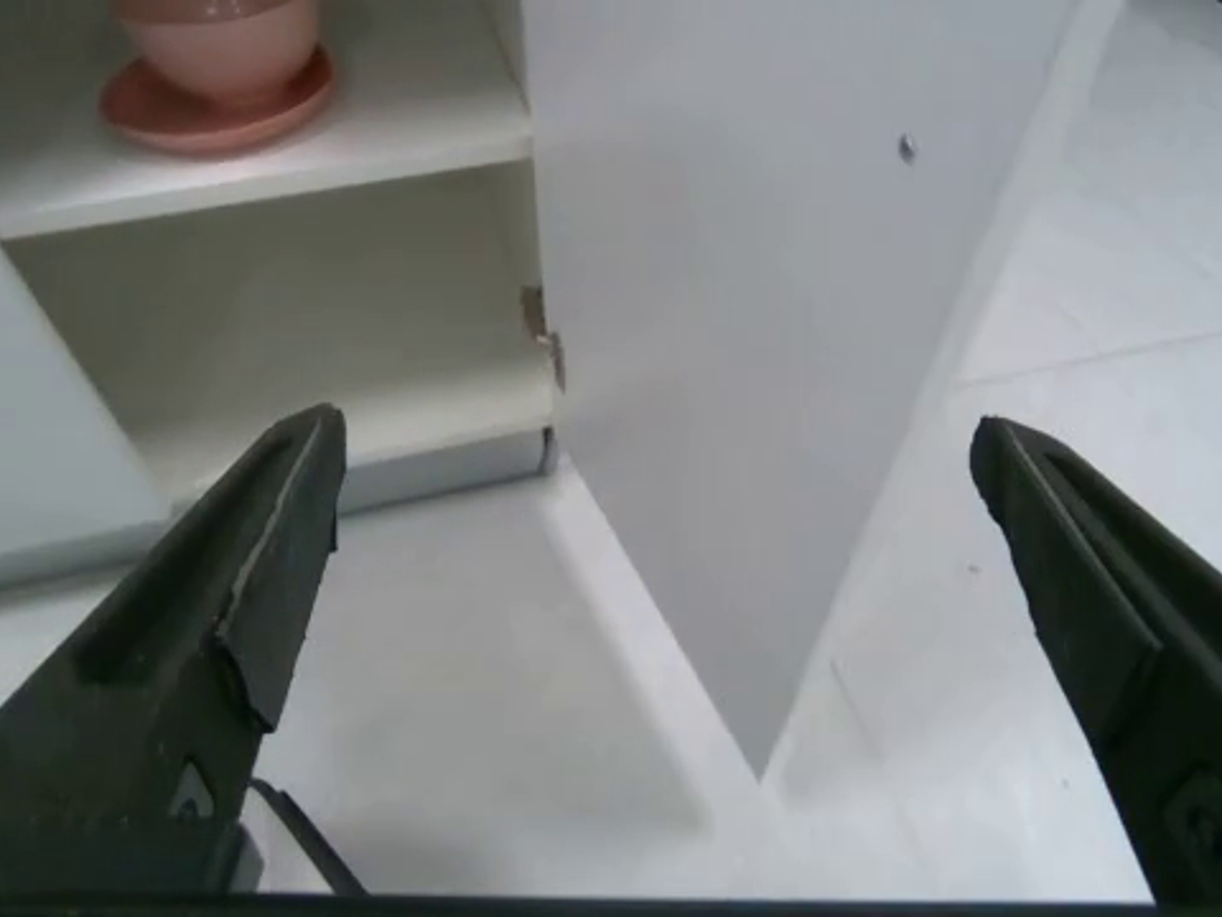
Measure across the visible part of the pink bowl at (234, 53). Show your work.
Physical span ≈ 11.4 cm
Opposite edges: (143, 53), (311, 53)
Apparent span = 311 − 143 = 168 px
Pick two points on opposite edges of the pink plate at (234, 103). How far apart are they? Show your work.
Physical span ≈ 16.3 cm
Opposite edges: (100, 111), (329, 98)
Apparent span = √((329 − 100)² + (111 − 98)²) = 229 px
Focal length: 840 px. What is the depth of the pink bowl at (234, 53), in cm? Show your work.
Distance = focal length × physical span ÷ apparent span = 840 × 11.4 ÷ 168 = 57.0 cm
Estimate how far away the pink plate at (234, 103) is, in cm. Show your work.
Distance = focal length × physical span ÷ apparent span = 840 × 16.3 ÷ 229 = 59.8 cm
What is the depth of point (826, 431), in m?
0.367
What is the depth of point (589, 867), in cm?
66.9
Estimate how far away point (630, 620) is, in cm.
80.6
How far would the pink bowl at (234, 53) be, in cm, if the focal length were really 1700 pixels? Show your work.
Distance = focal length × physical span ÷ apparent span = 1700 × 11.4 ÷ 168 = 115.4 cm
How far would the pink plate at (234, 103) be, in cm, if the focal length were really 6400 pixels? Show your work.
Distance = focal length × physical span ÷ apparent span = 6400 × 16.3 ÷ 229 = 455.5 cm
